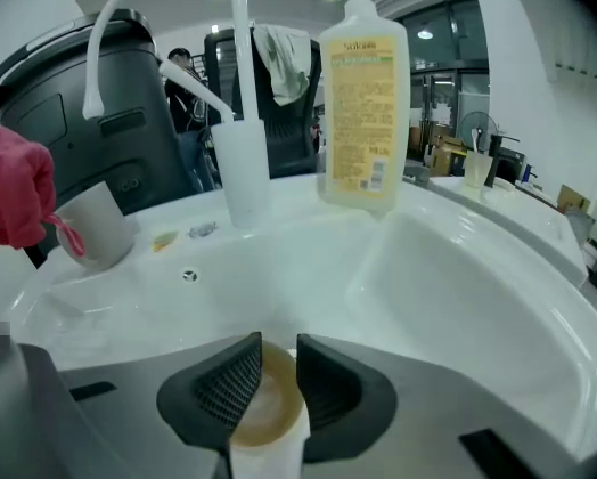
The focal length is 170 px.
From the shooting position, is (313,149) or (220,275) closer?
(220,275)

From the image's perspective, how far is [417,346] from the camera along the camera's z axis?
18.0 centimetres

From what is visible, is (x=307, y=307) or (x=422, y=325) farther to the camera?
(x=307, y=307)

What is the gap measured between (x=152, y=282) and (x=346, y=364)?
229 millimetres

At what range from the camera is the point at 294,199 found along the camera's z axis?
0.255m

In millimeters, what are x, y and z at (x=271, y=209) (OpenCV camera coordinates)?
(-33, -38, 214)

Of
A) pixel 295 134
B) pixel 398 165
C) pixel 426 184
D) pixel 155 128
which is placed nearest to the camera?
pixel 398 165

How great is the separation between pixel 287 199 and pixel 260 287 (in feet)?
0.442

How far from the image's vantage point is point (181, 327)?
7.79 inches

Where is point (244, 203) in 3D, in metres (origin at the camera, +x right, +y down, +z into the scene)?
(-0.060, -0.041, 0.187)

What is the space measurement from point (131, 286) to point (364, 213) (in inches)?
12.67

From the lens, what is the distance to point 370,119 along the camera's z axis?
0.523ft

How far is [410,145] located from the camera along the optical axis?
3946 millimetres

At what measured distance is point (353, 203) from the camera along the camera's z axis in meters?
0.222

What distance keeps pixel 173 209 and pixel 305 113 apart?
2.608 ft

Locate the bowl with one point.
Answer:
(272, 404)

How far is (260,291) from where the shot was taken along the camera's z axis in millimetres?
216

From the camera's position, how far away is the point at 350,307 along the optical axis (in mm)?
258
